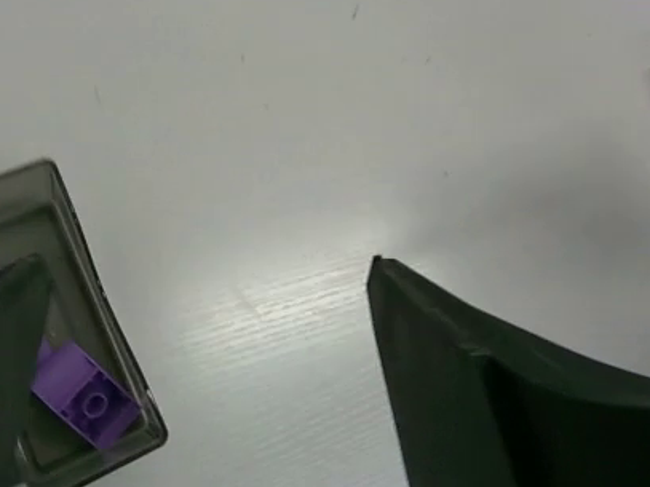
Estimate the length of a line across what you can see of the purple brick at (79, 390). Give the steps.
Actual span ≈ 3.3 cm
Edge pixels: (57, 415), (102, 367)
Span in the image = sqrt((102 - 57)^2 + (415 - 367)^2) = 66 px
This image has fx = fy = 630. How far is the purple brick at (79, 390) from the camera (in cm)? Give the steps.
Depth = focal length * actual span / span in the image = 630 * 3.3 / 66 = 31.5 cm
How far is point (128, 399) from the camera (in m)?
0.342
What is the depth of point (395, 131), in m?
0.458
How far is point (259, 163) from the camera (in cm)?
42.9
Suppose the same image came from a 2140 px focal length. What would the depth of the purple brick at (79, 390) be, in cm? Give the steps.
Depth = focal length * actual span / span in the image = 2140 * 3.3 / 66 = 107.0 cm
